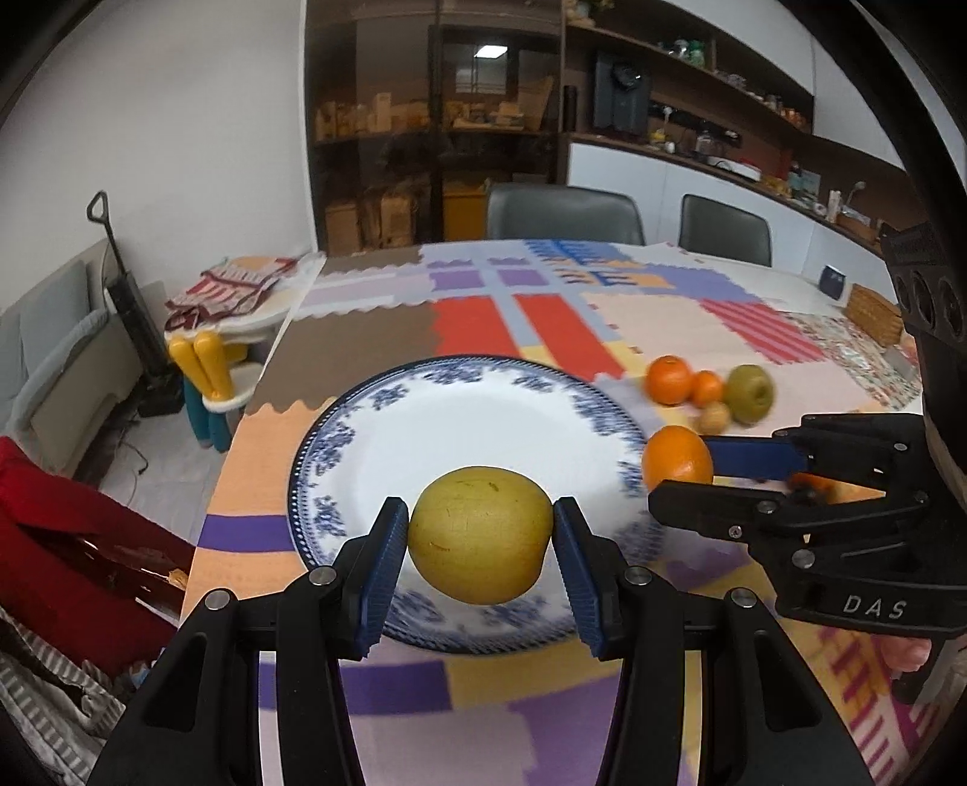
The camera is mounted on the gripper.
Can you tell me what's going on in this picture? A black gripper holds a yellow-green fruit above a blue-and-white plate on a table with a colourful patchwork cloth, while another gripper on the right holds a small orange fruit.
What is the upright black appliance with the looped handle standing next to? A grey sofa
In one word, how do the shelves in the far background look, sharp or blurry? Blurry
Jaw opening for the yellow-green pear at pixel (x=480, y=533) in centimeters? 4.3 centimetres.
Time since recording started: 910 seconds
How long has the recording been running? 910 seconds
